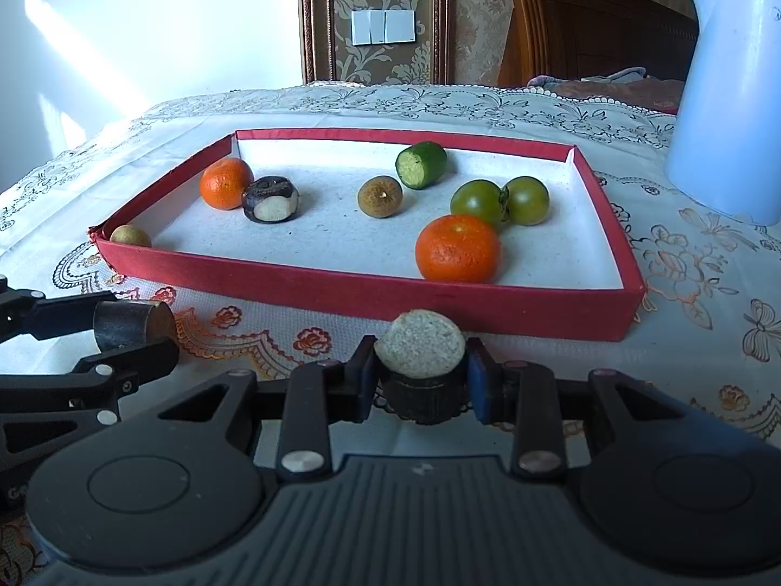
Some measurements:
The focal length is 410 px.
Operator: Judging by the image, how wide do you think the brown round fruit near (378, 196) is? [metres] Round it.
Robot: Probably around 0.03 metres.
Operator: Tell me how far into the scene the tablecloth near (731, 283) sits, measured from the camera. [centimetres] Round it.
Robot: The depth is 21 centimetres.
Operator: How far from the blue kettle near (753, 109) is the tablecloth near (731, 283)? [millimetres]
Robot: ~176 millimetres
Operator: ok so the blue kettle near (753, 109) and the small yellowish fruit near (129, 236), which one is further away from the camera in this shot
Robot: Looks like the blue kettle.
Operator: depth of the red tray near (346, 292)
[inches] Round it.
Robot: 7 inches from the camera.
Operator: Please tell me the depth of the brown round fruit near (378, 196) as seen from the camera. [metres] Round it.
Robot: Looks like 0.26 metres.
